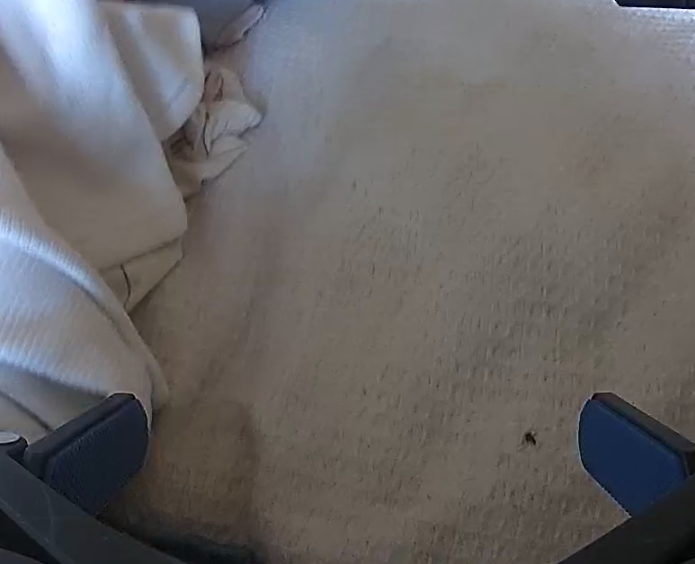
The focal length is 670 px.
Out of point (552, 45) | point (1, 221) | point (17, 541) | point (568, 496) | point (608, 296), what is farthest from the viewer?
point (552, 45)

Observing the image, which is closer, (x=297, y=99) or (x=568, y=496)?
(x=568, y=496)

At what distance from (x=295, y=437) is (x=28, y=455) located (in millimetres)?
145

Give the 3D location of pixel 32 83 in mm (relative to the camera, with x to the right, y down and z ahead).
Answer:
(-116, -71, 221)

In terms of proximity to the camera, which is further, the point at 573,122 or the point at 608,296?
the point at 573,122

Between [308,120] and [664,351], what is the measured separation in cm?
20.5

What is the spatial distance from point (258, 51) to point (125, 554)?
1.137 feet

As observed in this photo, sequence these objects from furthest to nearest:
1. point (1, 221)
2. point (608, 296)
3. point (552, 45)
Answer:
point (552, 45), point (608, 296), point (1, 221)

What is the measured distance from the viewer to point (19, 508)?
0.07 m

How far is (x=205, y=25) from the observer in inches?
14.33

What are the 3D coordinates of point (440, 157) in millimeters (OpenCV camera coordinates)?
(43, -58, 310)

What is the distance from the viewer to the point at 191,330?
10.47 inches

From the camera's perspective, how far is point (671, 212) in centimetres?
26.3

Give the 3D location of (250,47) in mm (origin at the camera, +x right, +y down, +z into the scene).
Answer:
(-57, -137, 376)

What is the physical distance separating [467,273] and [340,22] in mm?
198

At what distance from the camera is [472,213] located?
0.28m

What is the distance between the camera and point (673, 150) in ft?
0.93

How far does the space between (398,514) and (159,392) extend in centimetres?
9.5

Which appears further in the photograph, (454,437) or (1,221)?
(454,437)

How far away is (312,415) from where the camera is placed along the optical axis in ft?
0.78

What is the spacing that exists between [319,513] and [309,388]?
46 mm

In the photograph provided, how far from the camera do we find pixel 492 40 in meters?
0.35

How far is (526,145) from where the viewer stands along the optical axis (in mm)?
305
